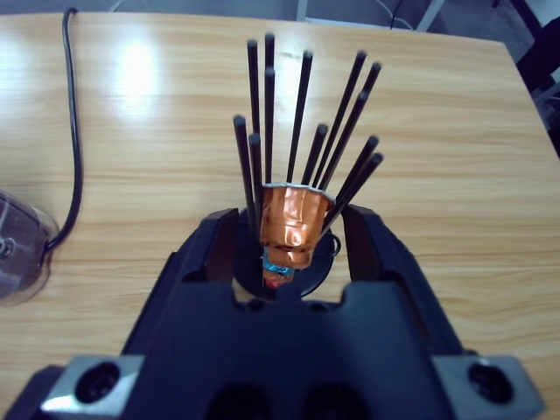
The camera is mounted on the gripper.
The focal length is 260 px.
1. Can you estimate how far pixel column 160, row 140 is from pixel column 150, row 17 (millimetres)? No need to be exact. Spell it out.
two hundred fourteen millimetres
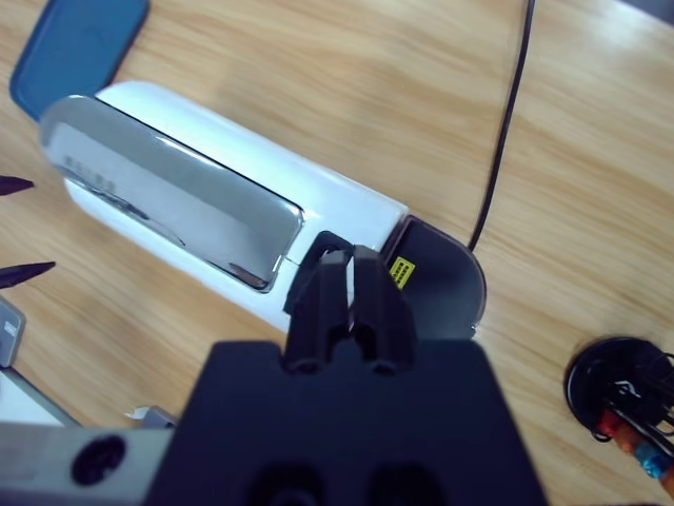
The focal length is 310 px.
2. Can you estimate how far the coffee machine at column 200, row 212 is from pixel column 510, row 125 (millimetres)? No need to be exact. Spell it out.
three hundred thirty millimetres
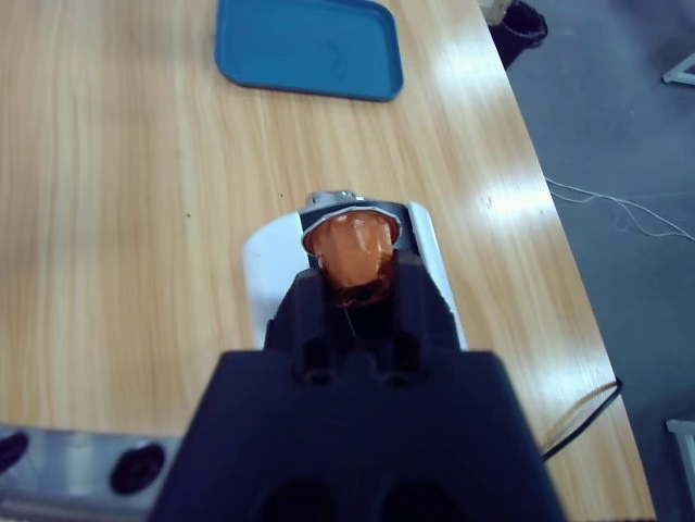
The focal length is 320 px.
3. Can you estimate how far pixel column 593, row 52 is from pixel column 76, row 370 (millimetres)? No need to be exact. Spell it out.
two thousand five hundred twenty-one millimetres
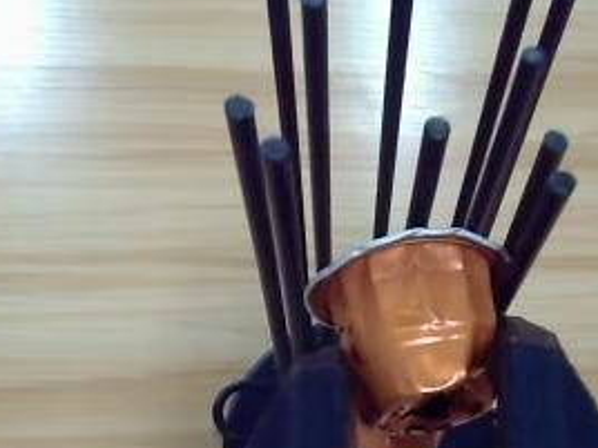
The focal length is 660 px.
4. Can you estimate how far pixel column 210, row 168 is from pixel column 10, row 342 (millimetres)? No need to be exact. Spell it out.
one hundred seventeen millimetres
